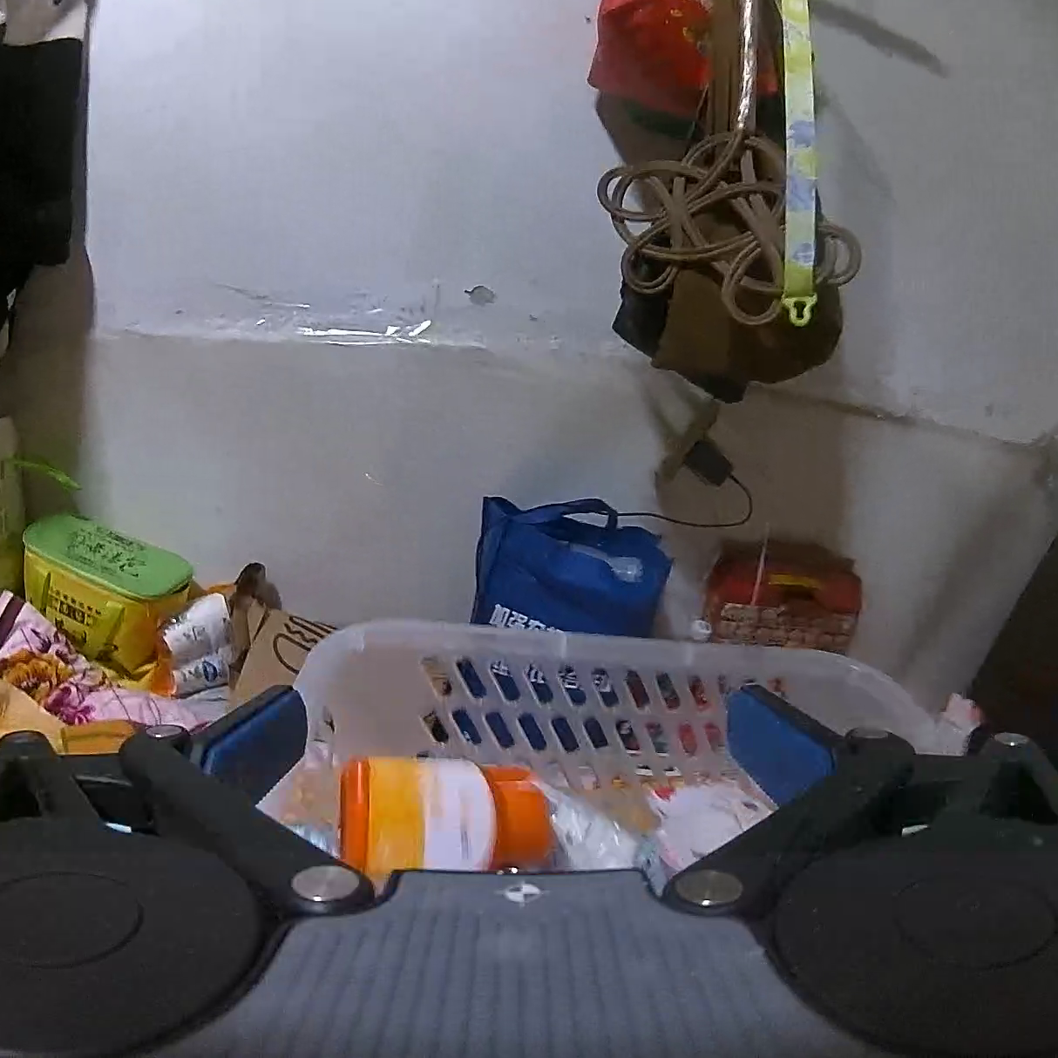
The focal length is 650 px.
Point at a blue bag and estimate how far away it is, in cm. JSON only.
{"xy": [569, 571], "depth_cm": 84.9}
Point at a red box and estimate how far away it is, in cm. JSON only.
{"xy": [787, 597], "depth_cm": 97.0}
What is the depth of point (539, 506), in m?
0.955
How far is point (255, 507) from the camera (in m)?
0.939
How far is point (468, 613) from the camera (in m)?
1.005
